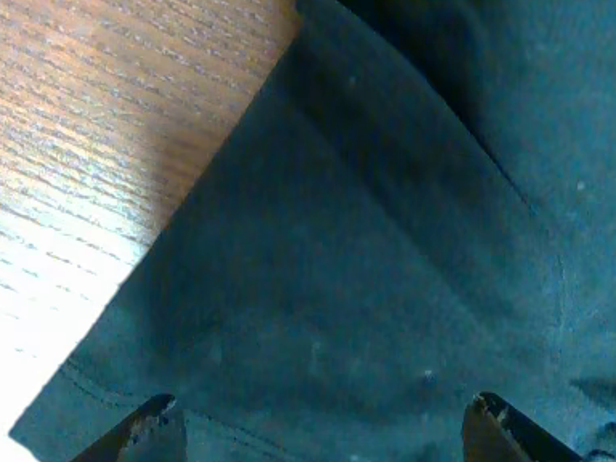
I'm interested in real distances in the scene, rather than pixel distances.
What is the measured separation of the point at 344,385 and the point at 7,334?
0.091 m

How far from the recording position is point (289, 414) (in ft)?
0.496

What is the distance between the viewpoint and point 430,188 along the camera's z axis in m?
0.148

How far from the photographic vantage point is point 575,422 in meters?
0.168

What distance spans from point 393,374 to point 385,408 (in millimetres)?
11

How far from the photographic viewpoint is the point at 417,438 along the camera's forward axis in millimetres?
160

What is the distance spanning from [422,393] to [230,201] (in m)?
0.082

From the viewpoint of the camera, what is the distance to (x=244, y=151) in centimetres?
13.9

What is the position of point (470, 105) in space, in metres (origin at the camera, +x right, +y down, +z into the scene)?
(0.046, -0.036, 0.147)

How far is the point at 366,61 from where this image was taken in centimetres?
14.0

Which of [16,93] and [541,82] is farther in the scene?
[541,82]

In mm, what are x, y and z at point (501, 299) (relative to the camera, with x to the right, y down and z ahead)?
(59, 21, 157)

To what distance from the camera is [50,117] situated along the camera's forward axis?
0.130 meters

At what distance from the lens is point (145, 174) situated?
0.135m

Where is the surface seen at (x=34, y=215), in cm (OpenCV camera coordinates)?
(-6.8, -0.4, 13.2)

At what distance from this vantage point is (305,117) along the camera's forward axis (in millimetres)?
140

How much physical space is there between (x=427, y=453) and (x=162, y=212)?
0.356 ft

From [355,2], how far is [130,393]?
0.121m

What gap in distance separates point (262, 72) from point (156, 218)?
0.047 meters

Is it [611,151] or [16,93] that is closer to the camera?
[16,93]

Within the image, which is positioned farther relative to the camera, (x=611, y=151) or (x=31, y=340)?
(x=611, y=151)
